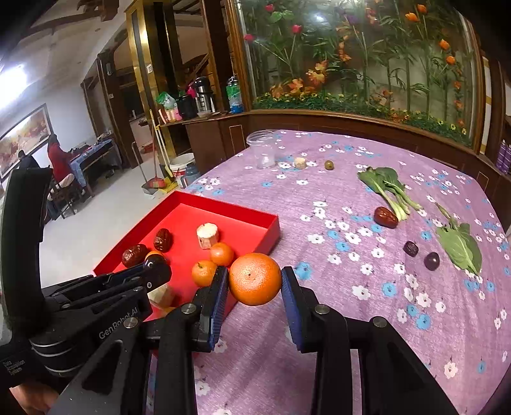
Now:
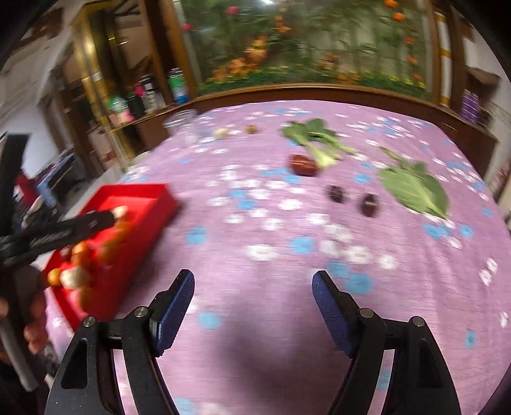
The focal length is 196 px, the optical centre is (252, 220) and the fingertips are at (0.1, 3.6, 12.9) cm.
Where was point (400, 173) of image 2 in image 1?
[451, 233]
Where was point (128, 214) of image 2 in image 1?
[219, 234]
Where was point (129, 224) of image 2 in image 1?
[230, 248]
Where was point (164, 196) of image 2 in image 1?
[273, 227]
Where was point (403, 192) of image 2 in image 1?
[453, 251]
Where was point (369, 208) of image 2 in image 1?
[432, 264]
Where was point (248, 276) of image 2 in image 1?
[355, 313]
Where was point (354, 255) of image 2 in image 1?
[421, 300]
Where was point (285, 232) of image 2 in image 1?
[376, 277]
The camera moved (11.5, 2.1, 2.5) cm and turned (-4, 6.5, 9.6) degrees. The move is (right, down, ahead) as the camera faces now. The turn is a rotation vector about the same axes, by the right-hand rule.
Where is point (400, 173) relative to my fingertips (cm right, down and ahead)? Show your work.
Same point in image 1: (451, 233)
Lens distortion: too large to triangulate
Depth by eye ≈ 22.8 cm
Right of the camera ≈ 22.3 cm
Down from the camera ≈ -7.1 cm
Offset = (right, down, depth) − fingertips = (22.3, -7.1, 22.8) − (0.1, 3.6, 12.9) = (22.2, -10.7, 9.9) cm
Would the fingertips close on that exact spot? no
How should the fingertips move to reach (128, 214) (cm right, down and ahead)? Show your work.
Same point in image 1: (219, 234)
Lens distortion: too large to triangulate
Depth by eye ≈ 27.0 cm
Right of the camera ≈ -19.9 cm
Down from the camera ≈ -1.0 cm
Offset = (right, down, depth) − fingertips = (-19.9, -1.0, 27.0) − (0.1, 3.6, 12.9) = (-20.0, -4.6, 14.1) cm
Would the fingertips close on that exact spot? no
